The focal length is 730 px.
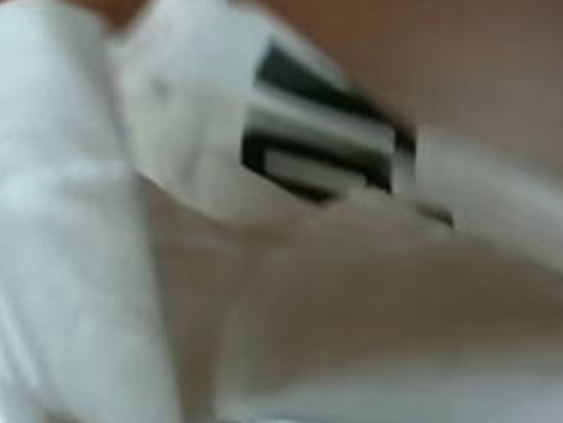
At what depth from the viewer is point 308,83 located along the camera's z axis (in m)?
0.345

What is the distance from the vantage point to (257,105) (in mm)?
338

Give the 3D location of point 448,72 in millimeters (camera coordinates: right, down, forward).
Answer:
(82, -70, 371)

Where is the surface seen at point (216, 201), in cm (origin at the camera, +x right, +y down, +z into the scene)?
(-3.1, -0.5, 34.0)

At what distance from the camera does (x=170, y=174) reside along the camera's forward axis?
1.085 ft

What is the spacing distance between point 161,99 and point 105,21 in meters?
0.042

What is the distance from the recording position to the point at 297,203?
1.162 ft

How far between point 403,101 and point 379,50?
0.029 m

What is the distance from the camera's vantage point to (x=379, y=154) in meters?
0.365

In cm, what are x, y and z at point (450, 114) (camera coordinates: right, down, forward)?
(8.4, -5.0, 37.7)

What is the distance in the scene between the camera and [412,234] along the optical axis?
374 mm

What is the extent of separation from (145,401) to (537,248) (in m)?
0.355

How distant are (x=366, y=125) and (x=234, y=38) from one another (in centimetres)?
7.9

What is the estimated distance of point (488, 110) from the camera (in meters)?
0.384

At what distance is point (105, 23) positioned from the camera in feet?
0.998

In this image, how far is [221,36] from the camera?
0.324 m

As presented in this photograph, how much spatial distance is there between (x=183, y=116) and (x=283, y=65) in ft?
0.174
